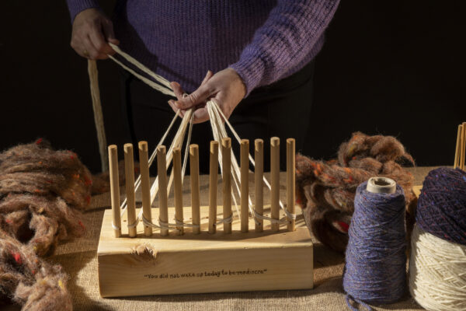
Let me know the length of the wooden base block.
~35 centimeters
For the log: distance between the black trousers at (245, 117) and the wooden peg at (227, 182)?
~38 centimeters
